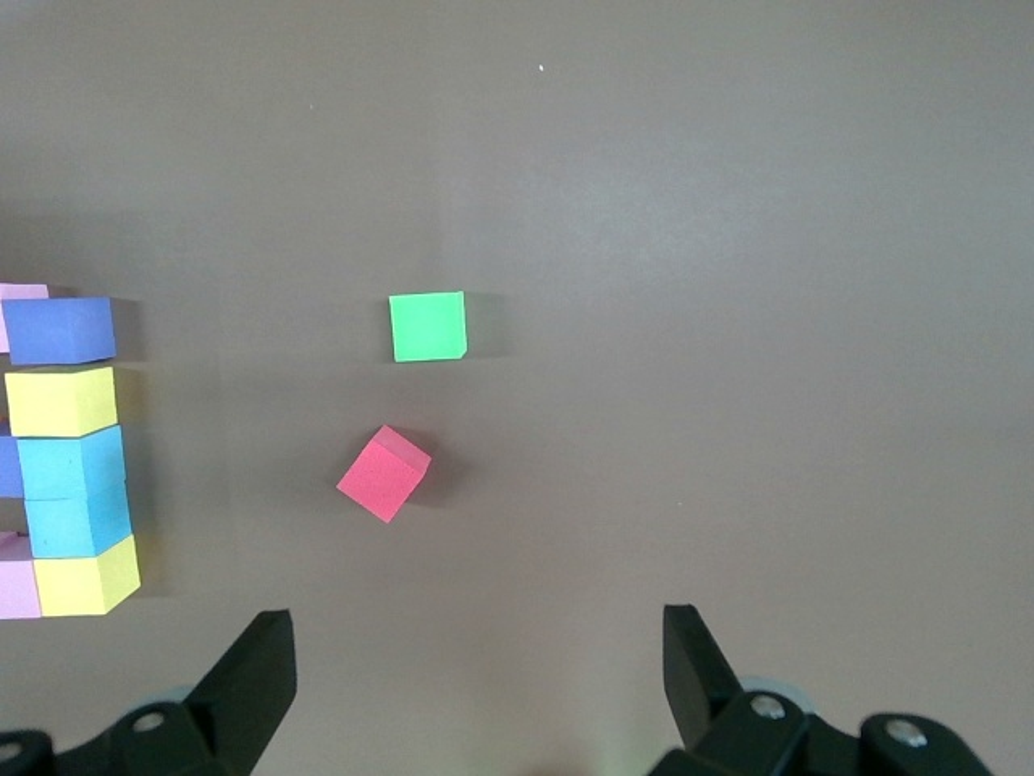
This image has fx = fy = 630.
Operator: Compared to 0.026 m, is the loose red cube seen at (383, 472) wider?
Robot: Yes
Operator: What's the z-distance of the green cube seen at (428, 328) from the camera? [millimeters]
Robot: Approximately 566 mm.
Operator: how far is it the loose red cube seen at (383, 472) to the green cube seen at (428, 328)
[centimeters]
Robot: They're about 14 cm apart.
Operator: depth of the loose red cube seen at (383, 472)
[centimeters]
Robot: Depth: 59 cm.
